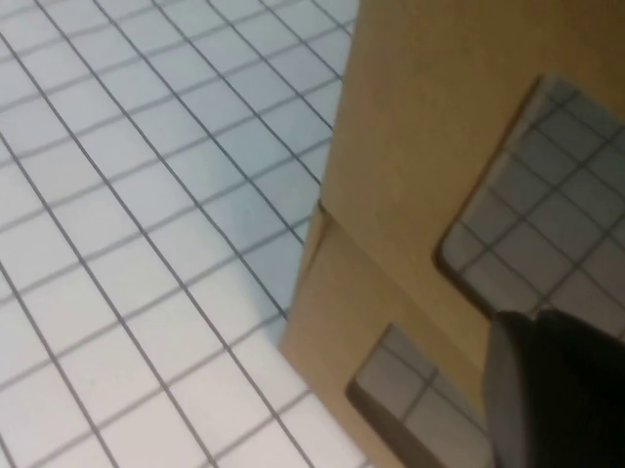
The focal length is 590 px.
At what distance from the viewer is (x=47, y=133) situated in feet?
1.417

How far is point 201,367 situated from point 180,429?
0.036 meters

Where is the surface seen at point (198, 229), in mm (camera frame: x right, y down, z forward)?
(-71, -7, 393)

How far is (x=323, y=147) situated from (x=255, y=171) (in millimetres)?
58

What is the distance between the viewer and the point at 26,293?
0.359 metres

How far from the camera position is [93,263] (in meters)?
0.372

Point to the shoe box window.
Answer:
(547,215)

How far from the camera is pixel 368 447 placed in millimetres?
311

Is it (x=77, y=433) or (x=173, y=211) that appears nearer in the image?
(x=77, y=433)

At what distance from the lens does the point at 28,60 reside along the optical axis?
18.60 inches

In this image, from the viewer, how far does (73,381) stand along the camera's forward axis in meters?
0.329

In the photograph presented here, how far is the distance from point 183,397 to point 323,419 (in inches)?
3.11

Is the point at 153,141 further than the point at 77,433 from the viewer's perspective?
Yes

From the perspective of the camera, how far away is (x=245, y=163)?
0.428 meters

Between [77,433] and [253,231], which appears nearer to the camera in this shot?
[77,433]

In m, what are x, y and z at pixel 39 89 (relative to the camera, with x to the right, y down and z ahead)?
(-0.203, -0.117, 0.456)

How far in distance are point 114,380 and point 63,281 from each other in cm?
7.5

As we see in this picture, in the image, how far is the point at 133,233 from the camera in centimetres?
38.7
